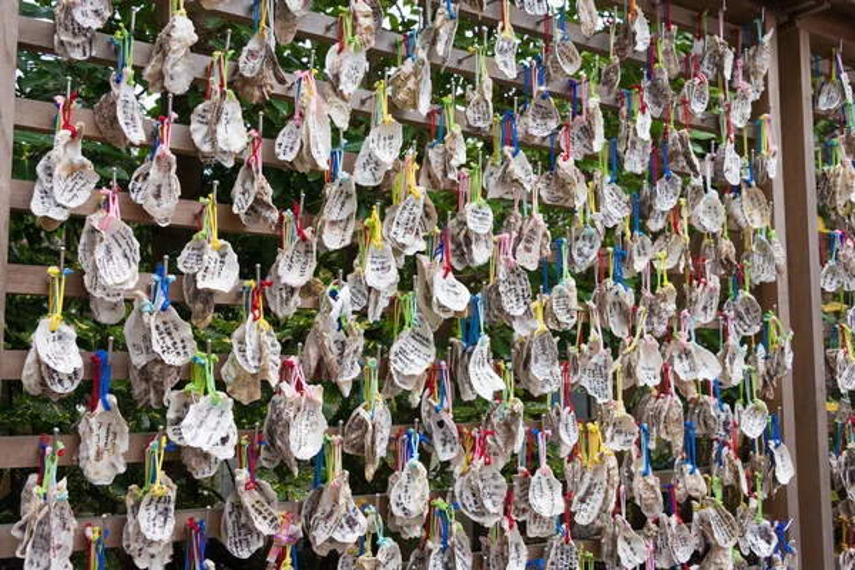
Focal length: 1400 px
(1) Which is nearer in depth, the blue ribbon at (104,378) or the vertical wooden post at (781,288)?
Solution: blue ribbon
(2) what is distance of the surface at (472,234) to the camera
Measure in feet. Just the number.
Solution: 8
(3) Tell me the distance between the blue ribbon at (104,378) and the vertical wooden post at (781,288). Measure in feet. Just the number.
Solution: 5
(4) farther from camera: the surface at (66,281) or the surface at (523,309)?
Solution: surface at (523,309)
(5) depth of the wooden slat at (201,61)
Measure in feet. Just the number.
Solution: 8
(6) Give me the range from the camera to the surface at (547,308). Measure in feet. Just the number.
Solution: 9
